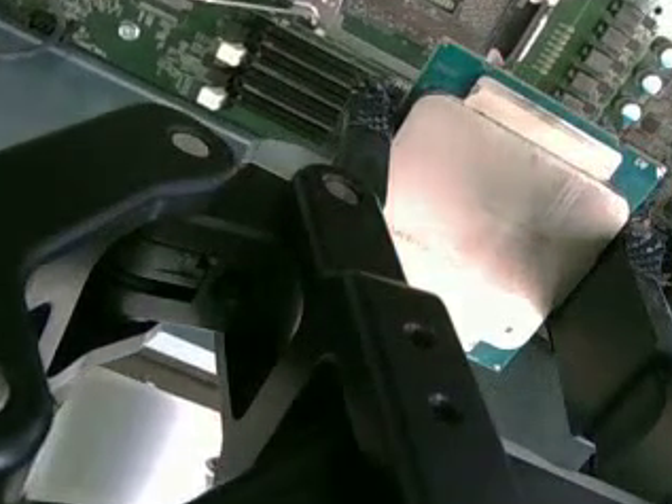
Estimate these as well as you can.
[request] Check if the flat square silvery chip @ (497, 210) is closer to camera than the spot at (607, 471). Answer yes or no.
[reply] No.
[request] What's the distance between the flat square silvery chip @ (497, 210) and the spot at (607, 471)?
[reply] 1.9 inches.
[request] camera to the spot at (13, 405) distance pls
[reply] 2.6 inches.
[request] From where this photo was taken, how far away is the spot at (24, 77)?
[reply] 12.8 inches.
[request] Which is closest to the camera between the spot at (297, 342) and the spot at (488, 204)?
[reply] The spot at (297, 342).
